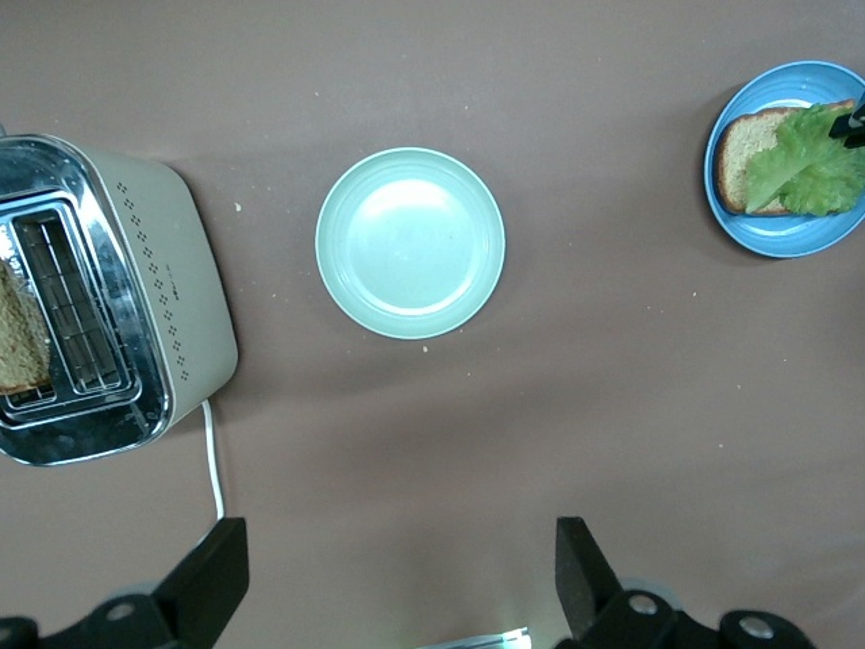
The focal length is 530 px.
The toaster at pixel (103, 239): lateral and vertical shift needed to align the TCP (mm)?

Left by 238mm, up by 109mm

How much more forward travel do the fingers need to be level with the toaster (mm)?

232mm

